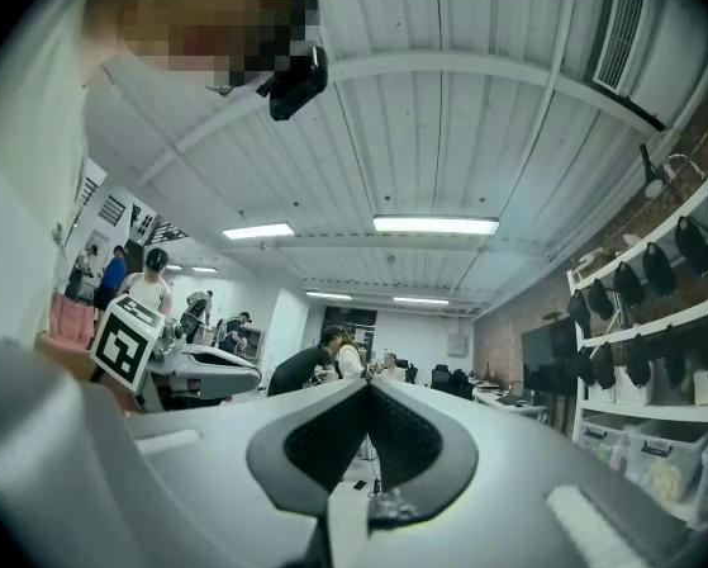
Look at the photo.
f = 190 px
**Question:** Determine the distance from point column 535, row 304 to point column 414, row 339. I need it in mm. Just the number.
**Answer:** 3060

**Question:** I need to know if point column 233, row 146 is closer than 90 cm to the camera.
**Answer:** No.

